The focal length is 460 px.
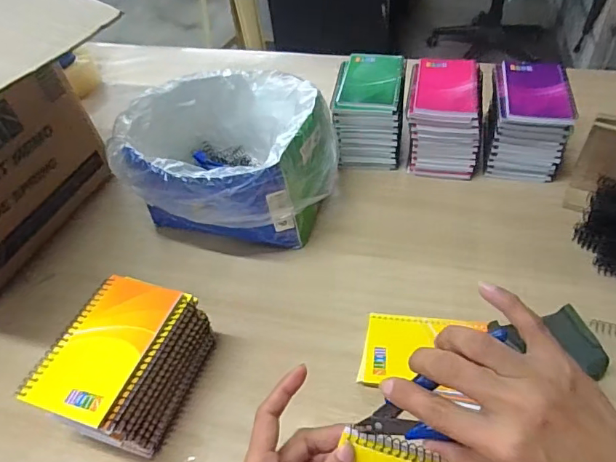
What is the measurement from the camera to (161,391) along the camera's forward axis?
43.3 cm

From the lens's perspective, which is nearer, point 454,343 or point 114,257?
point 454,343

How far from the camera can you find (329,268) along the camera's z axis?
584 mm

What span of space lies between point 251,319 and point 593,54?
2.279m

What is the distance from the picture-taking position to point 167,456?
0.451 metres

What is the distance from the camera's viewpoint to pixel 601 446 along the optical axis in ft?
0.784

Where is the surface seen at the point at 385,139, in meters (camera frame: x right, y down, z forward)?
(0.113, -0.132, 0.654)

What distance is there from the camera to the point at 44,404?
1.285ft

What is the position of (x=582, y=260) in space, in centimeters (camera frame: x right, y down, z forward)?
(33.6, 3.5, 54.8)

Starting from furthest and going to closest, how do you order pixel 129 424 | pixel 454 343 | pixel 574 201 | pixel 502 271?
pixel 574 201, pixel 502 271, pixel 129 424, pixel 454 343

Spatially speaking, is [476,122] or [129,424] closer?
[129,424]

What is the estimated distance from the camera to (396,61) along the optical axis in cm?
68.2

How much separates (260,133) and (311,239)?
0.193 meters

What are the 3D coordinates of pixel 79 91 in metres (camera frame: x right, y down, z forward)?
(-0.447, -0.275, 0.921)

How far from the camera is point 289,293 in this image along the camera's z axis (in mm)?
564

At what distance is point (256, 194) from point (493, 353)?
32.6 cm

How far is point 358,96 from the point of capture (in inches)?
24.85

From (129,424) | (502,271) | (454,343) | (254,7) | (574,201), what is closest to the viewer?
(454,343)

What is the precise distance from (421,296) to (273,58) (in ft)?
2.382

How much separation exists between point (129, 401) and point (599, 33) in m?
2.443

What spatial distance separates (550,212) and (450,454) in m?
0.437

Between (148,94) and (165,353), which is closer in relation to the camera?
(165,353)

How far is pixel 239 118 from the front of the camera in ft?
2.274
